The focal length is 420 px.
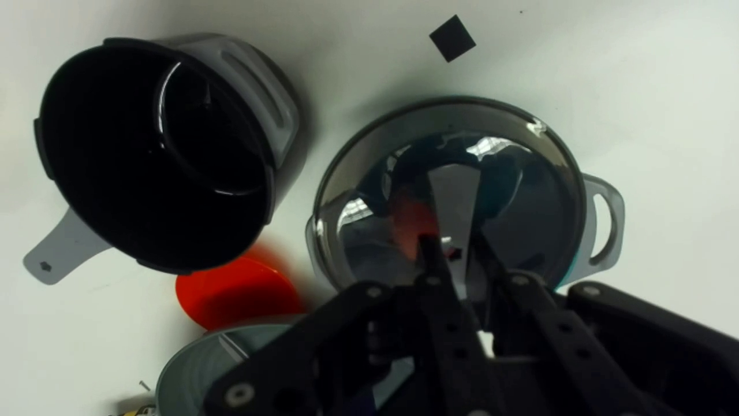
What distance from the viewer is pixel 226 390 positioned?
86 mm

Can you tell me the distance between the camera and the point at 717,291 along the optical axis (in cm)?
29.9

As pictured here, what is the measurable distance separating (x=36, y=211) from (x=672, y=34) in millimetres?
443

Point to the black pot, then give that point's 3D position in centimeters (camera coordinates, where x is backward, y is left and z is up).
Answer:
[145,156], at (-26.0, 13.9, 3.3)

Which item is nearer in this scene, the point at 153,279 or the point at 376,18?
the point at 376,18

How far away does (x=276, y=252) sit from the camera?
31.9 centimetres

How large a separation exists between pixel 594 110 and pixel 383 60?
12.8 centimetres

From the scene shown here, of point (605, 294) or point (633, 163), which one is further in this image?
point (633, 163)

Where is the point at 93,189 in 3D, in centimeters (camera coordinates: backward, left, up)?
(-22.5, 14.7, 1.1)

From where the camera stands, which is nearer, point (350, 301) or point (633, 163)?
point (350, 301)

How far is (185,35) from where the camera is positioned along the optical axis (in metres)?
0.255

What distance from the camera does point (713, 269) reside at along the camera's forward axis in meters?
0.292

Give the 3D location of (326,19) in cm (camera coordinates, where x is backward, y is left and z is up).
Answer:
(-24.3, 2.6, 10.8)

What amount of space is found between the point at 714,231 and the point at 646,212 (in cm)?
4.7

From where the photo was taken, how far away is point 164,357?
38.2 centimetres

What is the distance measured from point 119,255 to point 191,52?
22.5 cm

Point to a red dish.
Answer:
(236, 294)

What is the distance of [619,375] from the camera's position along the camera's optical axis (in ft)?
0.264

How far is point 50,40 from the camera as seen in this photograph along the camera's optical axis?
0.264 metres
